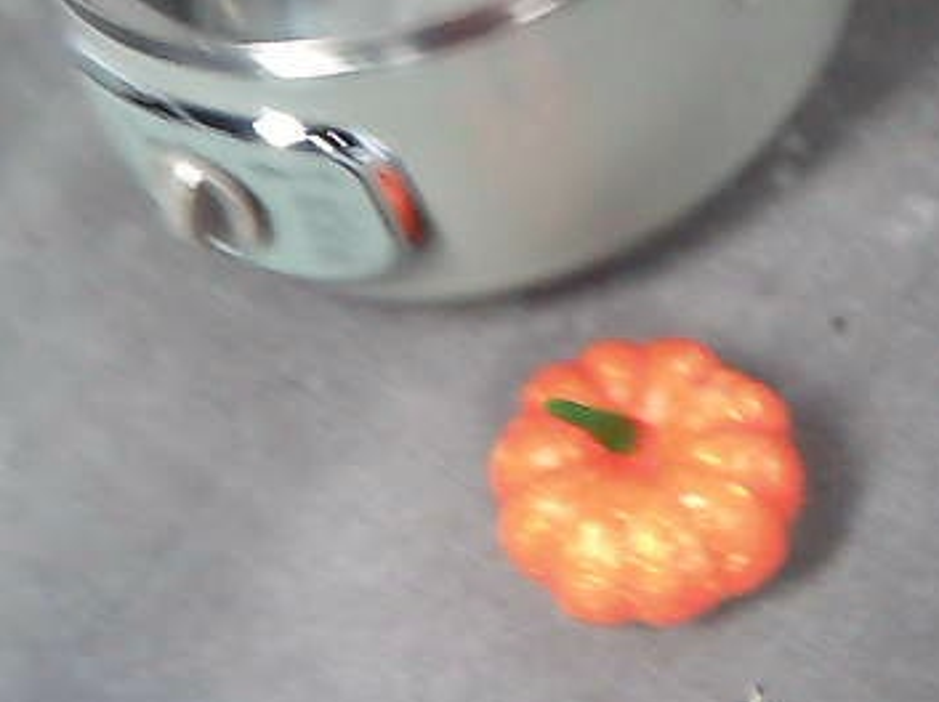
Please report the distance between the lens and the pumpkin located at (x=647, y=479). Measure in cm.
31.4 cm.
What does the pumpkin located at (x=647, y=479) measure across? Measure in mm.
81 mm.
